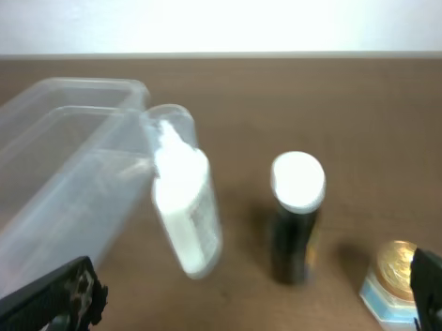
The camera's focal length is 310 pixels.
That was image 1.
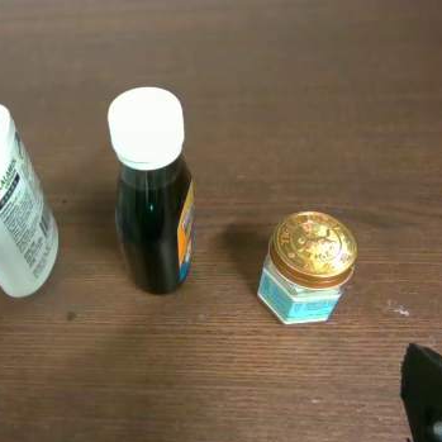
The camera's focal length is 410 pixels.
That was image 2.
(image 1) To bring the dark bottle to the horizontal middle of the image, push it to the left.
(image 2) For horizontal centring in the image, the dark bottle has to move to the right.
